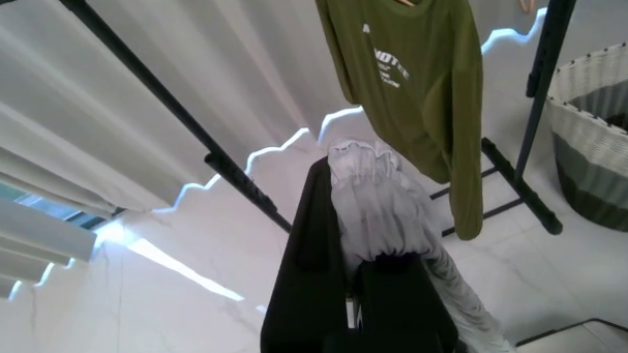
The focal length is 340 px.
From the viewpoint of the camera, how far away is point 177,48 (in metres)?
1.119

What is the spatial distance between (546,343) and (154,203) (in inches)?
61.61

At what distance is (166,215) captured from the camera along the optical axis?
164.0 cm

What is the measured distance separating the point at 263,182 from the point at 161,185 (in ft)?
1.595

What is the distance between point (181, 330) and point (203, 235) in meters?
0.397

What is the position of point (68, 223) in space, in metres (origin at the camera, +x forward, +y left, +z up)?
(1.598, 1.193, -0.226)

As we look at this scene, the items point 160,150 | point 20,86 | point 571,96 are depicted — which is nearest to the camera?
point 571,96

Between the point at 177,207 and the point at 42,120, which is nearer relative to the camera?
the point at 42,120

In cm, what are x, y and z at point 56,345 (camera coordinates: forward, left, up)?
(146.0, 114.8, -75.2)

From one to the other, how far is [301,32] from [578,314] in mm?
1213

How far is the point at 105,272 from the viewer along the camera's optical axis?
158.0 cm

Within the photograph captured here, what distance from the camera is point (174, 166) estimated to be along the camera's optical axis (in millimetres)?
1520

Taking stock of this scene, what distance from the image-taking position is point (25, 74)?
1033 mm

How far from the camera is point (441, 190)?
4.014 ft

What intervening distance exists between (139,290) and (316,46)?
4.200 ft

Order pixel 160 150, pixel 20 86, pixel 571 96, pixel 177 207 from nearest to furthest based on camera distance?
pixel 571 96 → pixel 20 86 → pixel 160 150 → pixel 177 207

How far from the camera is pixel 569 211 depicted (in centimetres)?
105.3

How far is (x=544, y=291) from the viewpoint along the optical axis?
0.976m

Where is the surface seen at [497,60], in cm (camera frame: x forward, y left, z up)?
(143.6, -78.0, 49.5)

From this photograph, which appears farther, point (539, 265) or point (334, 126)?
point (334, 126)

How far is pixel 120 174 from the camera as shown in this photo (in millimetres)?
1401

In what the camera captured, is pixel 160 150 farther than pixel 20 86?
Yes

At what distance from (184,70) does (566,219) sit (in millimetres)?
1355
